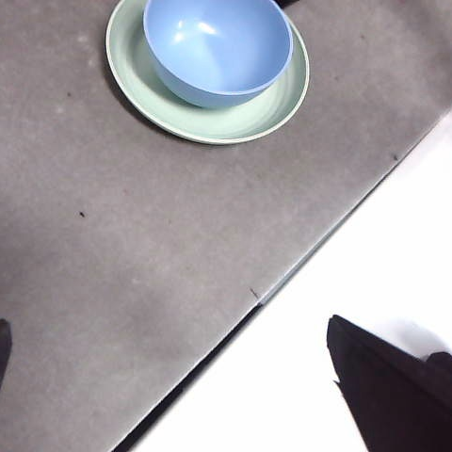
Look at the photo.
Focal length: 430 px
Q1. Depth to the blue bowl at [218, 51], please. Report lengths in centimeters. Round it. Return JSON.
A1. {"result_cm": 44}

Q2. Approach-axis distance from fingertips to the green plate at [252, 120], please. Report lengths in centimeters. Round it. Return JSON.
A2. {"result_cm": 33}

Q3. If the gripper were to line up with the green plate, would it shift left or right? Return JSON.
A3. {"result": "right"}

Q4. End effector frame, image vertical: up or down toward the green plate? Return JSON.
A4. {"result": "up"}

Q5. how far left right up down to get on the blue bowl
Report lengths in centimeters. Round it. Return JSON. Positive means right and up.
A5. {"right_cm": 5, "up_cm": 9}

